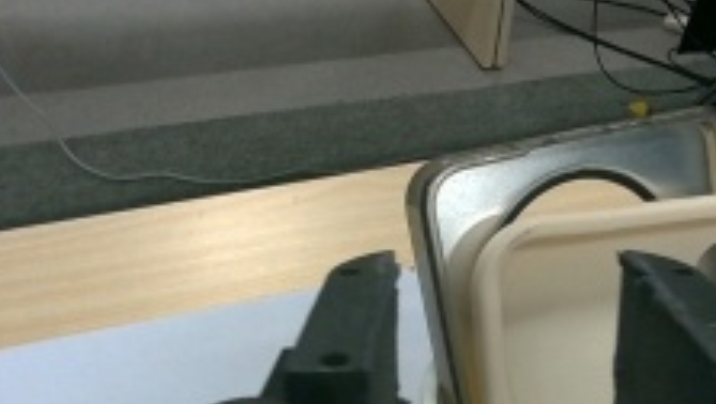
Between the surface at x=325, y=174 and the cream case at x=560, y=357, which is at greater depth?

surface at x=325, y=174

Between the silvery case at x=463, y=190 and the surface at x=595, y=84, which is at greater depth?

surface at x=595, y=84

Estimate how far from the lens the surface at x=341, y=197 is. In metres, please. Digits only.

0.379

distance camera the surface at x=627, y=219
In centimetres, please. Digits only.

14.0

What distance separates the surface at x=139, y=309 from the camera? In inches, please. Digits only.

12.6

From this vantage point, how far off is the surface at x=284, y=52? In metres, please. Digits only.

1.862

